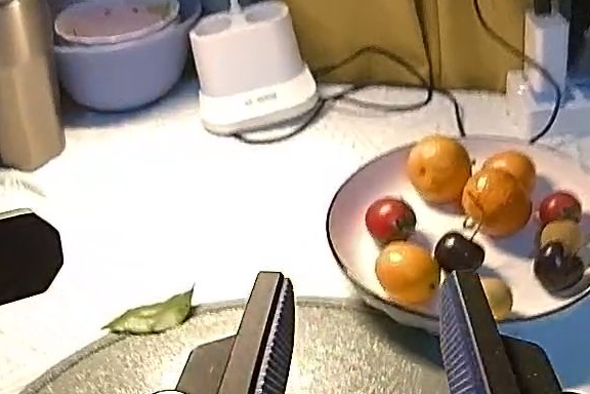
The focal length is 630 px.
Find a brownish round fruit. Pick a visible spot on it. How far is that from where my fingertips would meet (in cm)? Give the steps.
Where the fingertips would meet: at (372, 297), depth ≈ 12.9 cm
Brownish round fruit: at (438, 162), depth ≈ 40.4 cm
Ahead = object depth - fingertip depth = 40.4 - 12.9 = 27.5 cm
Right of the fingertips ≈ 4.5 cm
Down from the fingertips ≈ -1.1 cm
Distance = √(ahead² + right² + down²) = √(27.5² + 4.5² + (-1.1)²) = 27.9 cm
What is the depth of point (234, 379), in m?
0.086
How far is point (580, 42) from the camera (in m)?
0.527
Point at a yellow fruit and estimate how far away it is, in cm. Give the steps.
Position in the image: (405, 269)
Edges: (389, 245), (426, 301)
Apparent size = √((426 - 389)² + (301 - 245)²) = 67 px
Actual size ≈ 3.7 cm
Distance from the camera = focal length × actual size / apparent size = 630 × 3.7 / 67 = 34.8 cm
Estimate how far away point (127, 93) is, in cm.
53.6
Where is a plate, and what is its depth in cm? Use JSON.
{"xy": [382, 176], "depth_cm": 42.4}
